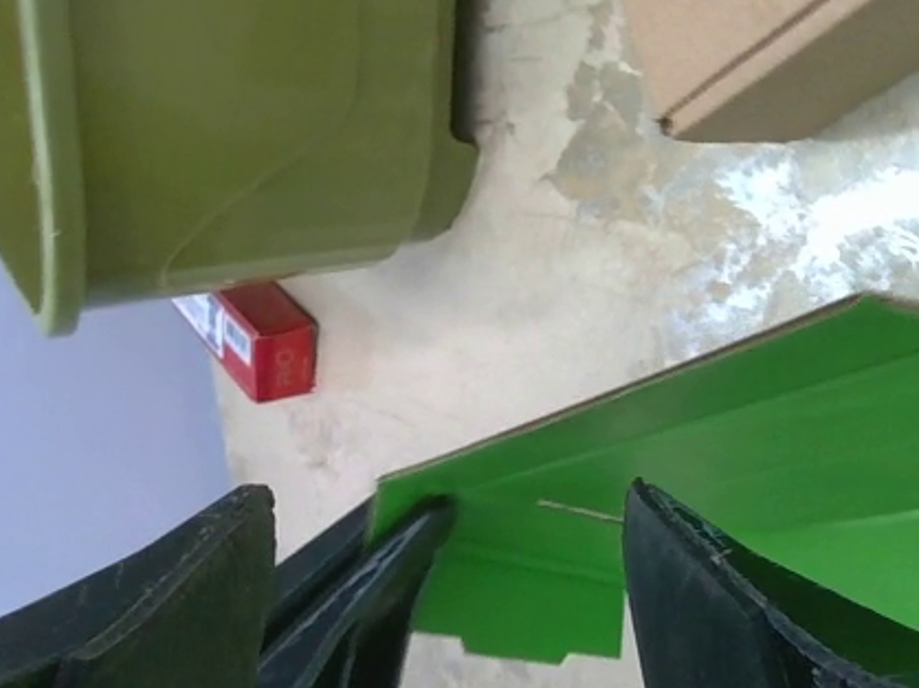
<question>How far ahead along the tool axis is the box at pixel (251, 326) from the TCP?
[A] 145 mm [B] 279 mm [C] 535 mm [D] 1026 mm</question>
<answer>[B]</answer>
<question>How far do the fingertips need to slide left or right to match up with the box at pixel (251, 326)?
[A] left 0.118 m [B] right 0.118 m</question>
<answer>[A]</answer>
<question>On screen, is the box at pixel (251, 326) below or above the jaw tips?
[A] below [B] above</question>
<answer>[B]</answer>
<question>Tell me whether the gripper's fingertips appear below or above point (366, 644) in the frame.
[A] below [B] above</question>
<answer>[B]</answer>
